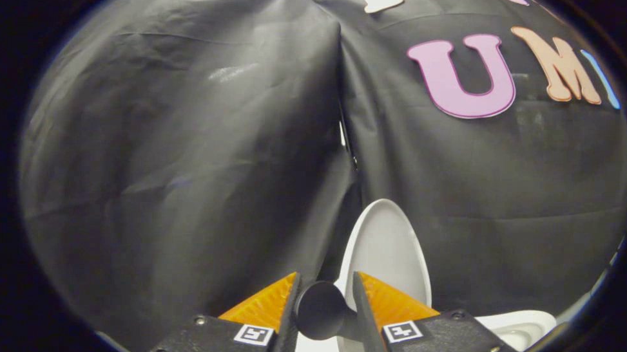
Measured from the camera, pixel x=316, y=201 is 457 mm away.
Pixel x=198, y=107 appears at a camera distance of 319 mm.
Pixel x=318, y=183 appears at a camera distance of 471 mm.
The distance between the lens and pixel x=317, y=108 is 487 mm.
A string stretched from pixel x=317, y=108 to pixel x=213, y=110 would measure 252 mm.
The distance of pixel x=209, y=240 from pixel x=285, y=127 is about 286 mm.
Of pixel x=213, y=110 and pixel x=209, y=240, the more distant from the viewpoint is pixel x=213, y=110.
